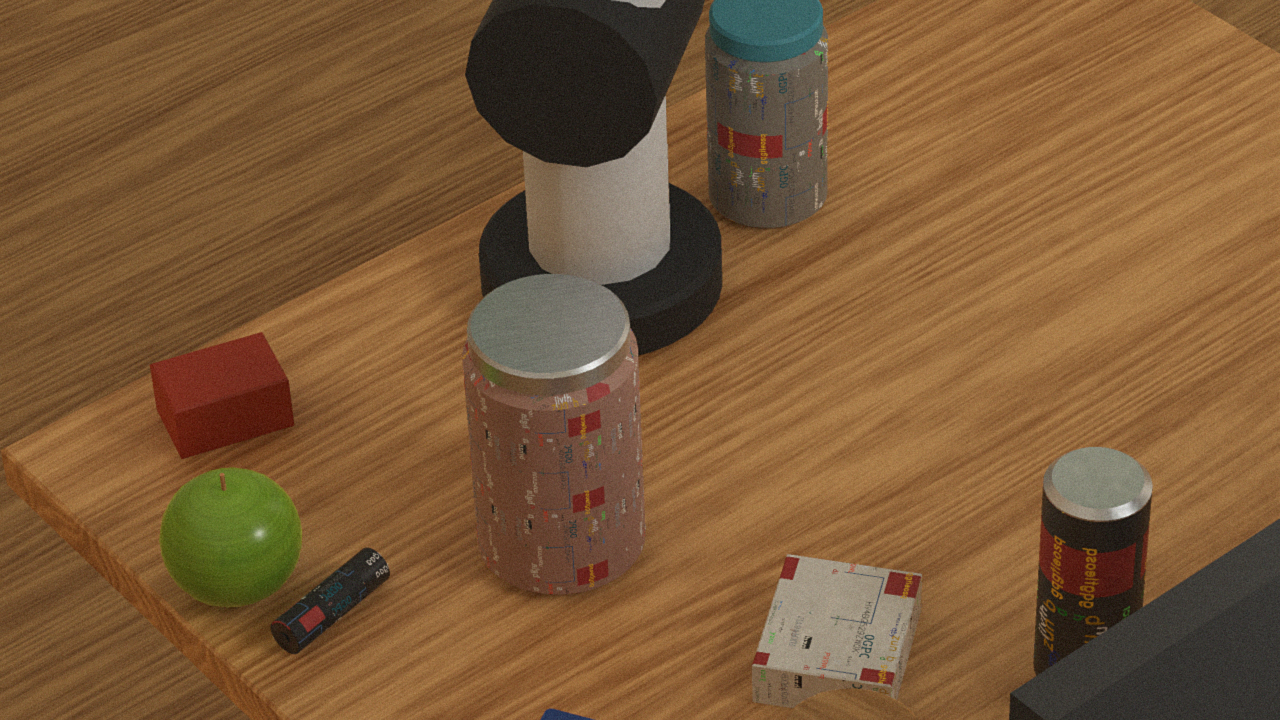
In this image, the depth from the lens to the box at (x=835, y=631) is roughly 1.84 metres.
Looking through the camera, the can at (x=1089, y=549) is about 1.76 metres away.
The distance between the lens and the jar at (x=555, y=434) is 1.82 metres.
